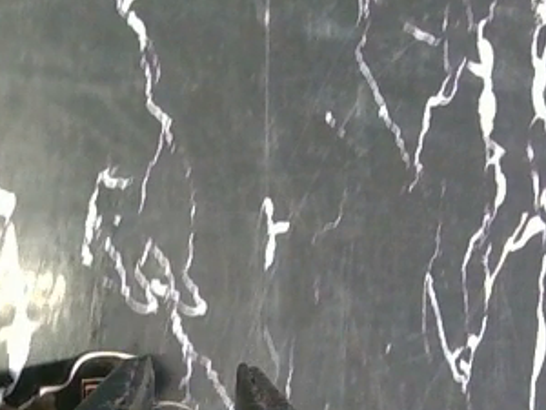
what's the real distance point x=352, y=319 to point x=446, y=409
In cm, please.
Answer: Close to 5.3cm.
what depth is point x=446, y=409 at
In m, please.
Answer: Looks like 0.221m.
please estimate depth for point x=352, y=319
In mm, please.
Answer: It's 194mm away.
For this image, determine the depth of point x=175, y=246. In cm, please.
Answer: I'd estimate 15.8cm.
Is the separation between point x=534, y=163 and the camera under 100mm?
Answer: no
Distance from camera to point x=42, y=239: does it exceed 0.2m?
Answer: no
